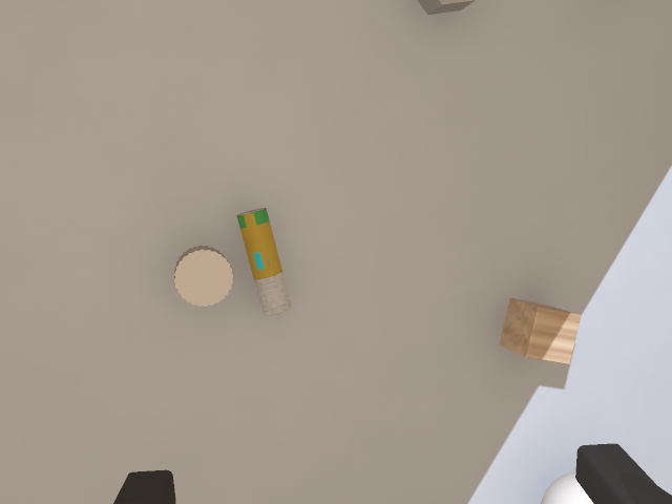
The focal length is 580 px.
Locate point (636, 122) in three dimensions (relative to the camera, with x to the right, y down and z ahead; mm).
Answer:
(173, -75, 332)

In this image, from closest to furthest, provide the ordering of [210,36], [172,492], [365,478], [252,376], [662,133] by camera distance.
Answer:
[172,492] < [210,36] < [252,376] < [365,478] < [662,133]

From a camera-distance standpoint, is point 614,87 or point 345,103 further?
point 614,87

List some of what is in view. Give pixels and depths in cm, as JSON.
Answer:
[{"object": "cube", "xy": [540, 331], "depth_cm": 29.7}, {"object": "cap", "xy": [203, 276], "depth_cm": 25.6}, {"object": "battery", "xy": [265, 261], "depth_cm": 26.9}]

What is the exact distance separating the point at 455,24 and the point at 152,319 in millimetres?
212

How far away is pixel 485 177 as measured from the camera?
12.21 inches

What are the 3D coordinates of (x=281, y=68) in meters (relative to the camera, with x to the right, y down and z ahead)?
(-0.026, -0.088, 0.276)

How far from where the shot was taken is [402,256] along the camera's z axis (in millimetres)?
302

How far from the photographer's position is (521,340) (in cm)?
30.4

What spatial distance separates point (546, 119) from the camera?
316 millimetres

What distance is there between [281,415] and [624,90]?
0.858 ft

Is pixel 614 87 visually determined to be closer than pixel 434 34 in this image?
No

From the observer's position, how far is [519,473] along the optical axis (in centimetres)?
33.5

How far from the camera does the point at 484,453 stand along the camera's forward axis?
0.327 meters

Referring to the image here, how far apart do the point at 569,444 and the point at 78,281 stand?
28.7cm

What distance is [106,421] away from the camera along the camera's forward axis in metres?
0.272

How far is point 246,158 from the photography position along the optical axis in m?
0.276

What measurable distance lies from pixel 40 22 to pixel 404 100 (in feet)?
0.558
